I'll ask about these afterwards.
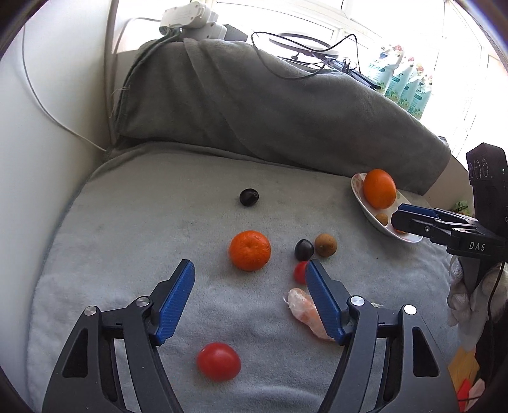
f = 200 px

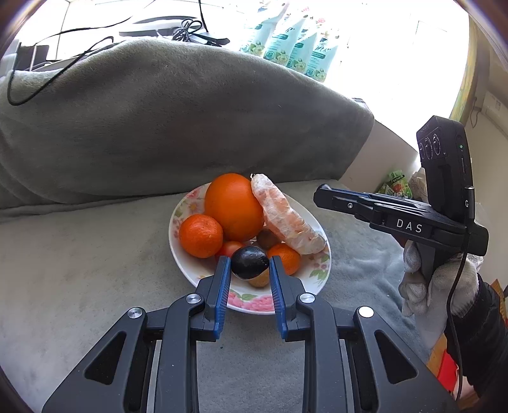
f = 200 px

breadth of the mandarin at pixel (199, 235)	4.0 centimetres
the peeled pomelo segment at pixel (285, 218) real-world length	9.7 centimetres
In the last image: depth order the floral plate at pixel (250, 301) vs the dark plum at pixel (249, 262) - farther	the floral plate
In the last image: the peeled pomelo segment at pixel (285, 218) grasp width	2.8 centimetres
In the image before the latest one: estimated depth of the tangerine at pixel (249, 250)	18.0 centimetres
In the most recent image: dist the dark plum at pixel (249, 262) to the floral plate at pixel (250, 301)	5.6 centimetres
